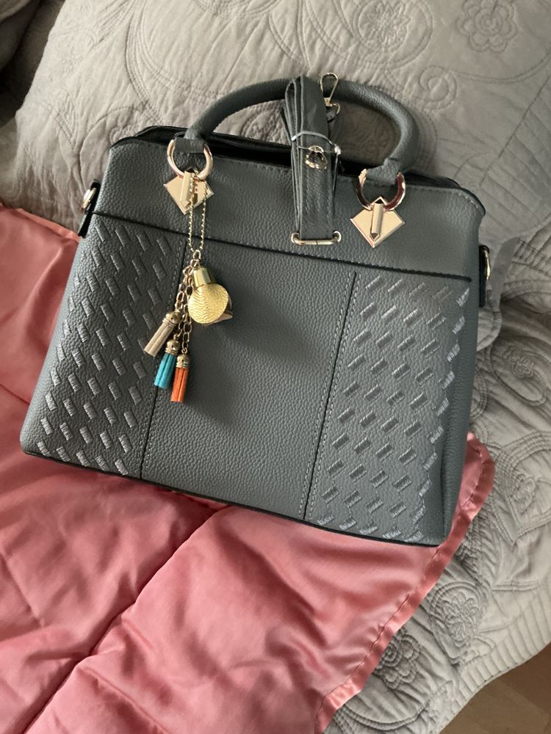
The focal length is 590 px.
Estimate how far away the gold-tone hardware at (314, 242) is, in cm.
44.3
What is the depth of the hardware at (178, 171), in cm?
45.8
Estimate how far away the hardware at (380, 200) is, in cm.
43.5
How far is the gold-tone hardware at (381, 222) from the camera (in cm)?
43.6
